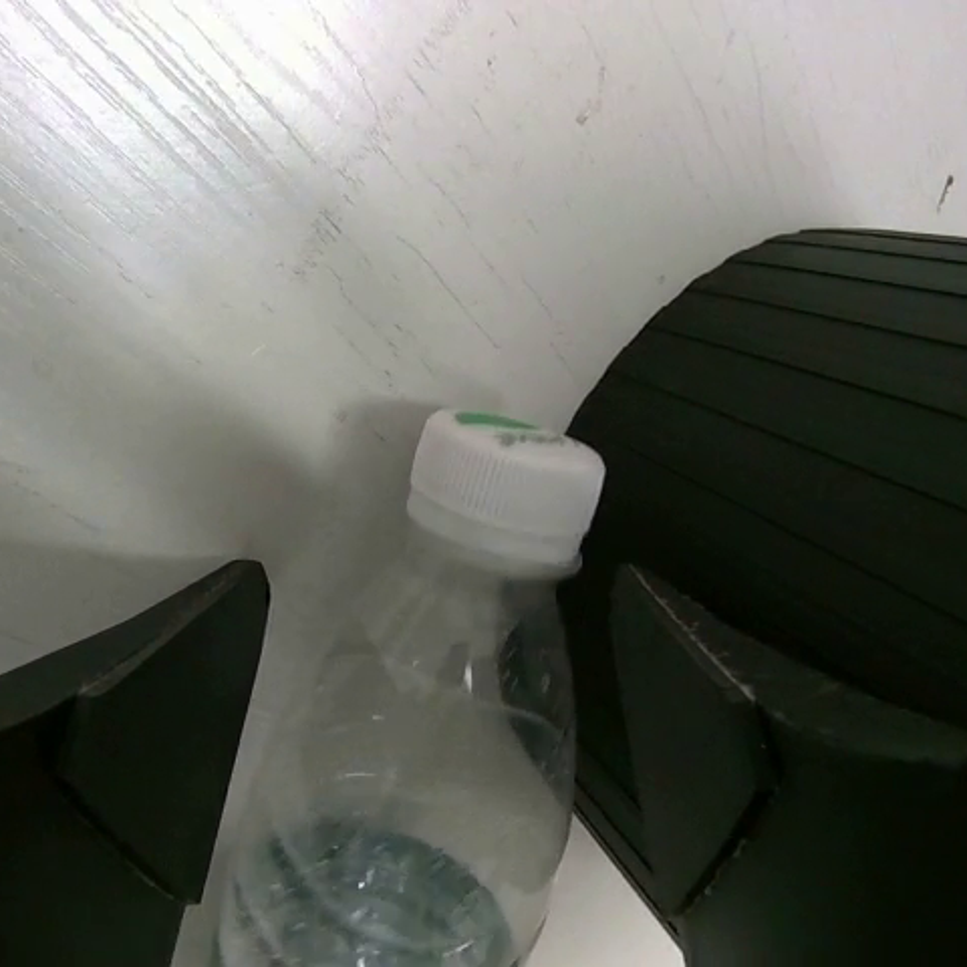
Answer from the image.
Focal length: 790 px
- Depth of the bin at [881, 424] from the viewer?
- 13.1 cm
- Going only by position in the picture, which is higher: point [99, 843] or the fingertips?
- the fingertips
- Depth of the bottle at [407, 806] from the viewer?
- 13.1 cm
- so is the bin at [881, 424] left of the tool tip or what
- no
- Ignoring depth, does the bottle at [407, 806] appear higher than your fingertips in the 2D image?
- no
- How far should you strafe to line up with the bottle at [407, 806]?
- left by 0.3 cm
